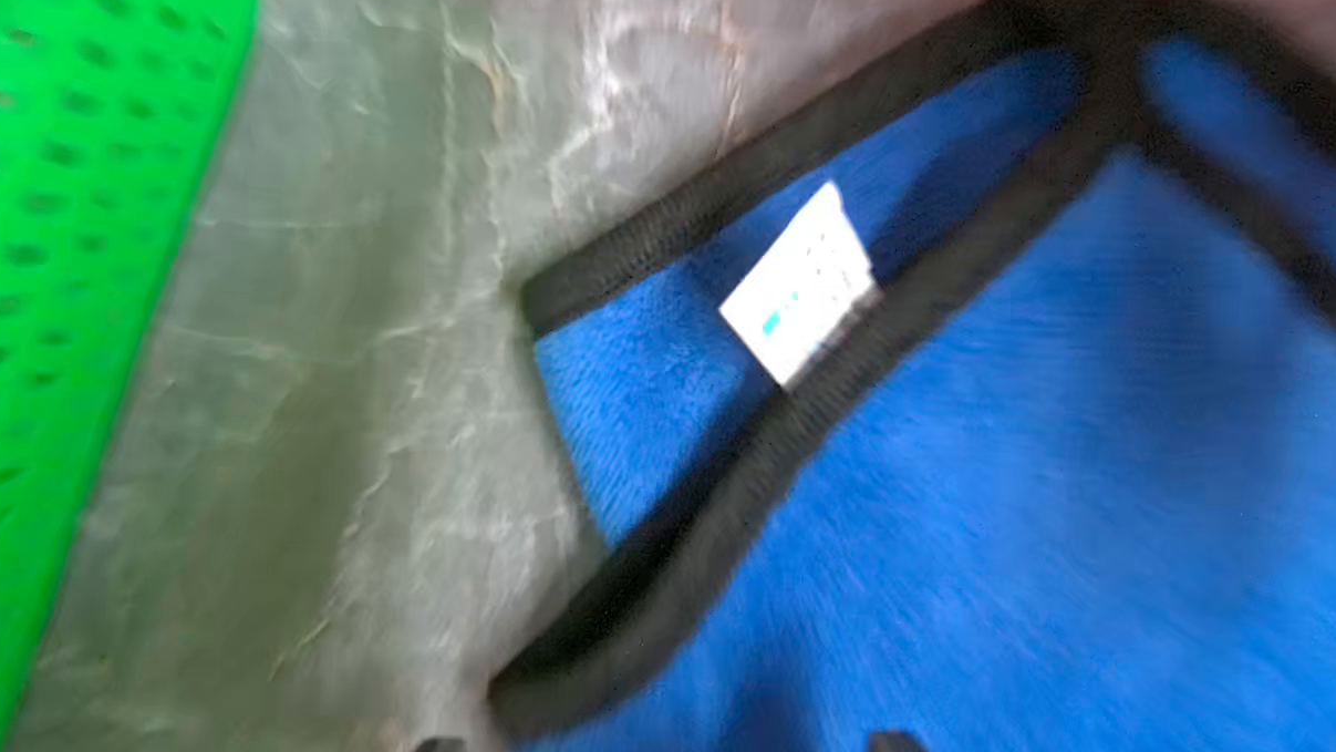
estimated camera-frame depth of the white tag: 12 centimetres.
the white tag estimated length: 3 centimetres.
